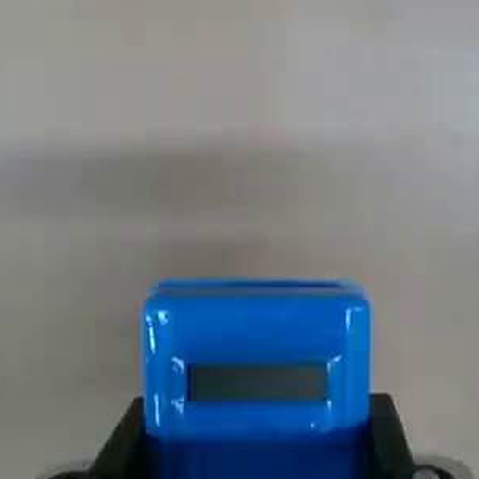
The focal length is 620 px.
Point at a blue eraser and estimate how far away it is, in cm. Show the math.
Location: (254, 381)
Endpoints: (146, 429), (367, 429)
Size in the image = 367 - 146 = 221 px
Actual size ~ 4.8 cm
Depth = focal length * actual size / size in the image = 620 * 4.8 / 221 = 13.5 cm
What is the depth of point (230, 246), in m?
0.290
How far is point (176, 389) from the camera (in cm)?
13.3
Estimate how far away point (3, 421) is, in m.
0.303
